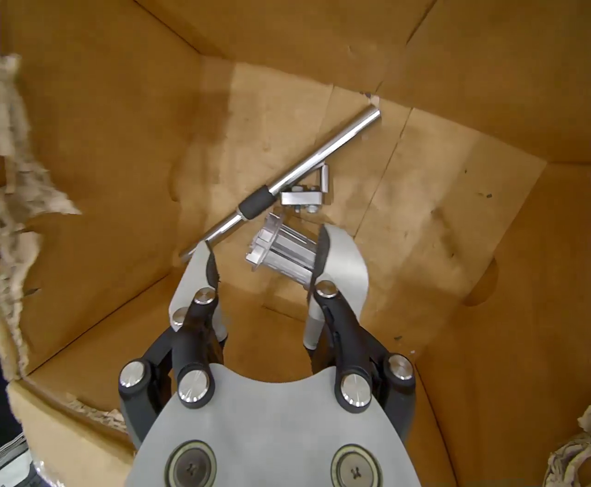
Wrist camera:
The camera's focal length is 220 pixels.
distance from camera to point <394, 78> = 128 millimeters.
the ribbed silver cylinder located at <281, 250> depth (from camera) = 183 millimeters.
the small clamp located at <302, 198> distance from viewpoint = 185 millimeters.
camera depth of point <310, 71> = 157 millimeters.
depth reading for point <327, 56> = 128 millimeters.
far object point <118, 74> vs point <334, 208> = Point <334, 208>.
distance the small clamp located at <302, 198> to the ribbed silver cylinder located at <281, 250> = 47 millimeters.
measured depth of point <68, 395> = 128 millimeters.
